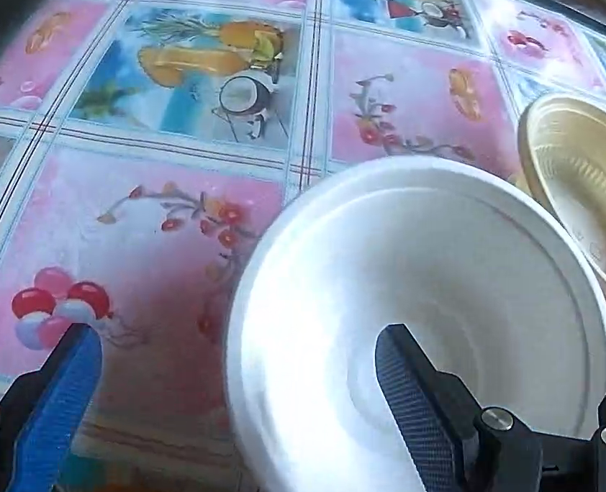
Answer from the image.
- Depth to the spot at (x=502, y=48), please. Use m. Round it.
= 0.32
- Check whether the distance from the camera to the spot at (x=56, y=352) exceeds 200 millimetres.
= no
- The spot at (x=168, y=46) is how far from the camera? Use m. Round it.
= 0.26
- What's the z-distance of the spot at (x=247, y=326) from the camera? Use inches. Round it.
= 5
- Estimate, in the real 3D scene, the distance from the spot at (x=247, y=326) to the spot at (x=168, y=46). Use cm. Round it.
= 21
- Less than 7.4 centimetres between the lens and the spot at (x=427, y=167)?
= no
